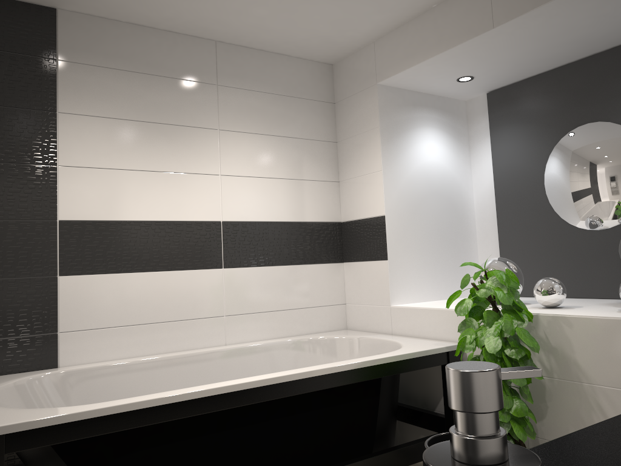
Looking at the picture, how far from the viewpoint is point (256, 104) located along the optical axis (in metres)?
3.43

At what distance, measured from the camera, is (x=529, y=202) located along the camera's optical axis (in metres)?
3.42

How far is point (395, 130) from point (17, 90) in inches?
85.0

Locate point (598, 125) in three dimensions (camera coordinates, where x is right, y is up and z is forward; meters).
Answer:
(1.64, 0.51, 3.05)

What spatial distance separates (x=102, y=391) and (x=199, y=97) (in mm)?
1711

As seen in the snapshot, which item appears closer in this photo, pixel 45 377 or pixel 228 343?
pixel 45 377

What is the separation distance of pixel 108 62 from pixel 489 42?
206cm

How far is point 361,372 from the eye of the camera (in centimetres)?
244

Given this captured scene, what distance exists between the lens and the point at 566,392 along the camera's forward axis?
2339 millimetres

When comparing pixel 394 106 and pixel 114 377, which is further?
pixel 394 106

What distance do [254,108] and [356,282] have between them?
4.30ft

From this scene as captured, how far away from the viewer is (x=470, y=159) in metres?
3.84

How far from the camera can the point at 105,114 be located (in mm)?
2903

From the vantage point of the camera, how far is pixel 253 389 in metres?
2.14

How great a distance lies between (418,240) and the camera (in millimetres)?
3475

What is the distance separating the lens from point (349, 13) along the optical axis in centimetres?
305

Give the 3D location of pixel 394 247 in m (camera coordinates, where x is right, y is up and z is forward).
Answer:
(0.52, -0.20, 3.35)

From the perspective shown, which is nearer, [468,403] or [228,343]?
[468,403]

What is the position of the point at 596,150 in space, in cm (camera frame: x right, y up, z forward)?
(161, 37, 302)

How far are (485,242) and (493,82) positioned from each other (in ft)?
3.54

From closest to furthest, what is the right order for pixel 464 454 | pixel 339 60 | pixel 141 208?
pixel 464 454, pixel 141 208, pixel 339 60

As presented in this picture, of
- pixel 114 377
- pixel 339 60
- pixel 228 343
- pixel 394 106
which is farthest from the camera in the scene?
pixel 339 60

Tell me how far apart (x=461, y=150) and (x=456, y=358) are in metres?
1.60
